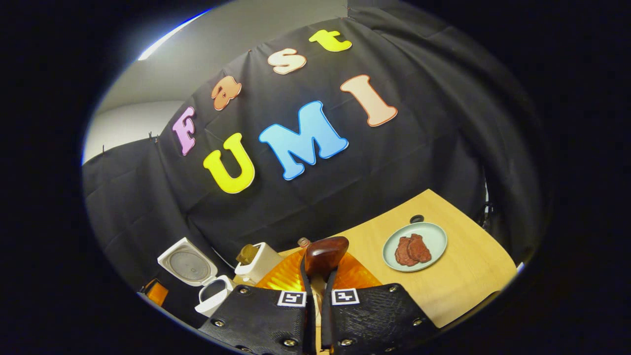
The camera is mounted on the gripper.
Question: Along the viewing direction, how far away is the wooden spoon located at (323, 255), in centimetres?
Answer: Depth: 8.7 cm.

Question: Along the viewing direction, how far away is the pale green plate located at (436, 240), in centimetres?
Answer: Depth: 33.1 cm.

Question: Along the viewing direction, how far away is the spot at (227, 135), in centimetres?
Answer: Depth: 74.0 cm.

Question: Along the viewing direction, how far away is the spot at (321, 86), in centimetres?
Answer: Depth: 63.4 cm.

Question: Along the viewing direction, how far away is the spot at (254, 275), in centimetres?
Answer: Depth: 45.0 cm.

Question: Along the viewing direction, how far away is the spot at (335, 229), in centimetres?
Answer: Depth: 77.1 cm.

